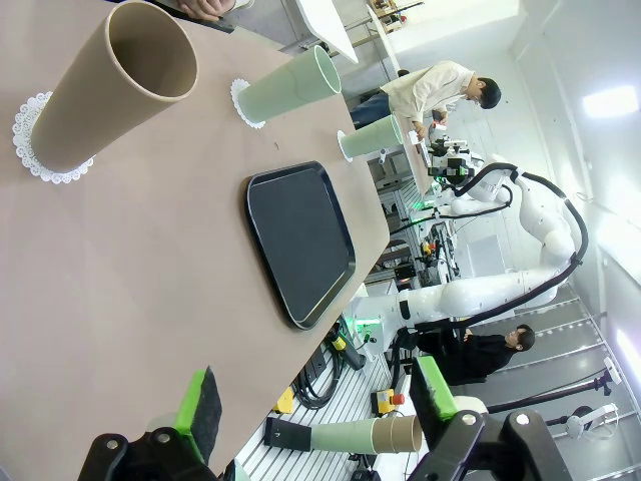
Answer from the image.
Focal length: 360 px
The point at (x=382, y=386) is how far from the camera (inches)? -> 48.1
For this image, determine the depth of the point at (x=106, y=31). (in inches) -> 6.5
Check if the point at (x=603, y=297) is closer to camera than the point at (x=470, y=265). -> no
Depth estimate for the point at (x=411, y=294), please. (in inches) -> 42.3
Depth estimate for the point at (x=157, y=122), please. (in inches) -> 15.7
